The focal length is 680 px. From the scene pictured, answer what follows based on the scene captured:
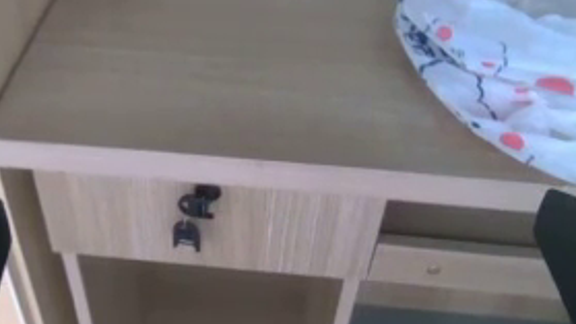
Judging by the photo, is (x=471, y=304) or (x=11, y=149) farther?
(x=471, y=304)

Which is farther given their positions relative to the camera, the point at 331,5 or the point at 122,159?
the point at 331,5

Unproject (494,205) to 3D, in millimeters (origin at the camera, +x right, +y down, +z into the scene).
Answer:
(156, 36, 542)

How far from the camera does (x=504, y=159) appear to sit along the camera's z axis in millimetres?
548

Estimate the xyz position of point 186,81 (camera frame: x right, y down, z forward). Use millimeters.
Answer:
(-88, -67, 587)

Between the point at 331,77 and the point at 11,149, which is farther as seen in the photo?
the point at 331,77

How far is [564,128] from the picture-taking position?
20.93 inches

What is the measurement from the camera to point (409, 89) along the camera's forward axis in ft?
1.987

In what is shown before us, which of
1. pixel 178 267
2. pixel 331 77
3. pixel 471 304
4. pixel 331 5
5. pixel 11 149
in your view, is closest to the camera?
pixel 11 149

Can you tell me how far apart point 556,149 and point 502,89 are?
61mm

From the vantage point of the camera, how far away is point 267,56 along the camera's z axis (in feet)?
2.041

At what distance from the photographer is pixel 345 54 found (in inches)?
24.97

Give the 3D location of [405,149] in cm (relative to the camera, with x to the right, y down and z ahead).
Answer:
(8.9, -0.7, 54.7)

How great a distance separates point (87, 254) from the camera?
672 millimetres

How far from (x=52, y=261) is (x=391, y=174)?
1.202 ft

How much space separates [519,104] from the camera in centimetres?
54.1

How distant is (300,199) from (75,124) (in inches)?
7.51

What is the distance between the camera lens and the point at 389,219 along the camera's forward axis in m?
0.600

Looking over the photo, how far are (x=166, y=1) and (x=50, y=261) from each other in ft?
0.939

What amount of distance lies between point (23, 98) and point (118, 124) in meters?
0.088

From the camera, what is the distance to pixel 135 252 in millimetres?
606

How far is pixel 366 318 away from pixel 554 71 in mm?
786

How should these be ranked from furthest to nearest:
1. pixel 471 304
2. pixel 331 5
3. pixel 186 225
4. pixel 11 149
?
pixel 471 304 > pixel 331 5 > pixel 186 225 > pixel 11 149
